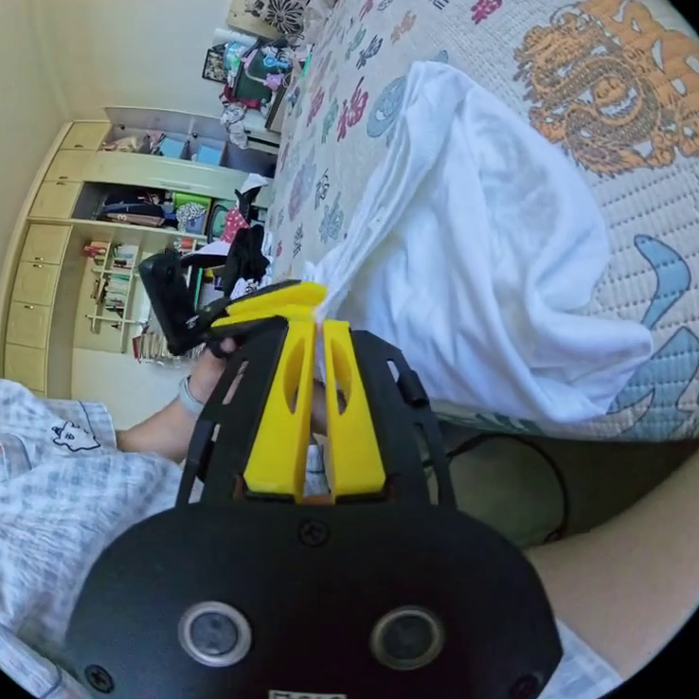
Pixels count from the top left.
Q1. Estimate the camera's range to the spot at column 97, row 355.
1: 698.3 centimetres
2: 201.0 centimetres
3: 374.6 centimetres
4: 107.9 centimetres
A1. 2: 201.0 centimetres

Q2. From the camera, how far is the spot at column 450, row 358?
1: 23.1 centimetres
2: 33.5 centimetres
3: 16.0 centimetres
4: 48.5 centimetres
A2. 3: 16.0 centimetres

Q3. How much further away from here is the spot at column 118, row 230 than the spot at column 457, row 461?
1: 109.9 centimetres
2: 67.8 centimetres
A3. 1: 109.9 centimetres

Q4. Work out which of the spot at column 153, row 204 and the spot at column 291, row 91 is closer to the camera.
1: the spot at column 291, row 91
2: the spot at column 153, row 204
A4. 1: the spot at column 291, row 91

Q5. If you stretched a string from the spot at column 514, row 184 straight to the spot at column 97, row 355, how long would it be?
1: 721.2 centimetres
2: 332.1 centimetres
A5. 2: 332.1 centimetres

Q6. Using depth, how far is the spot at column 450, row 358 from the spot at column 118, row 230?
1: 894.2 centimetres
2: 513.2 centimetres
3: 294.5 centimetres
A6. 3: 294.5 centimetres

Q7. At what distance from the camera does the spot at column 514, row 184 appear?
1: 33.2 centimetres
2: 13.3 centimetres
3: 21.0 centimetres
A7. 2: 13.3 centimetres

